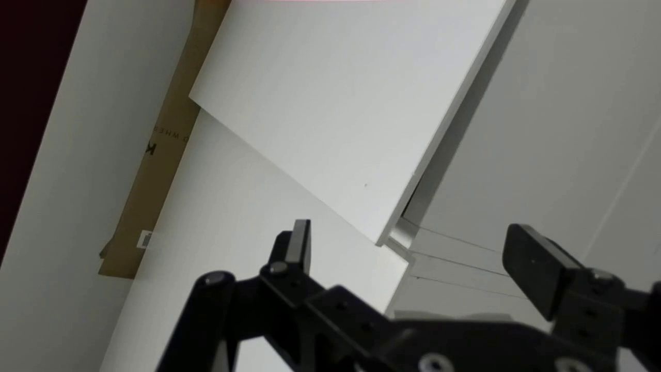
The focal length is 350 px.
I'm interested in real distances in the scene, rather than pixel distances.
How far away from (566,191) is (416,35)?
211mm

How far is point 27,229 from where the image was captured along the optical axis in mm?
1159

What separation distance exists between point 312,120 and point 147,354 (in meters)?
0.719

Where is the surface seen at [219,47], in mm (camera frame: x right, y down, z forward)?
(-227, -296, 760)

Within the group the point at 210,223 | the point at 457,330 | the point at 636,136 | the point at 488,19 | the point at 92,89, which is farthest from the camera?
the point at 92,89

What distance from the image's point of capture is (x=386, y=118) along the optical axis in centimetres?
25.3

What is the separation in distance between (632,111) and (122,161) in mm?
1302

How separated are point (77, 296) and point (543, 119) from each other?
1.533 meters

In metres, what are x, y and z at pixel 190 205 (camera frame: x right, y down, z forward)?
(-0.289, 0.043, 0.761)

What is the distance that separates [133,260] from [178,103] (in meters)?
0.436

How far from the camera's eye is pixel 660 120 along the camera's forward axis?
0.370 m

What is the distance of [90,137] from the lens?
3.742 feet

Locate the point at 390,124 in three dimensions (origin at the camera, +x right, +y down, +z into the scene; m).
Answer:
(0.046, -0.043, 0.248)

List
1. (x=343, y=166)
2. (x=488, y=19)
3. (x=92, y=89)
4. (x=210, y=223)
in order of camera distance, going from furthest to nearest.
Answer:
(x=92, y=89)
(x=210, y=223)
(x=343, y=166)
(x=488, y=19)

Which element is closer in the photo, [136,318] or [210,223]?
[210,223]

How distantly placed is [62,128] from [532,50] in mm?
1297

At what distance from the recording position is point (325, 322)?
0.085 m

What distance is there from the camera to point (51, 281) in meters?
1.235

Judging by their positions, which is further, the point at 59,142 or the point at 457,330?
the point at 59,142

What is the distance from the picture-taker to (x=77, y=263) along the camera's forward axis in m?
1.244

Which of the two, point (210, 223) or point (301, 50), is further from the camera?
point (210, 223)

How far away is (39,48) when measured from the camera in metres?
1.098

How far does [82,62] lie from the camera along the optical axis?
1.072m
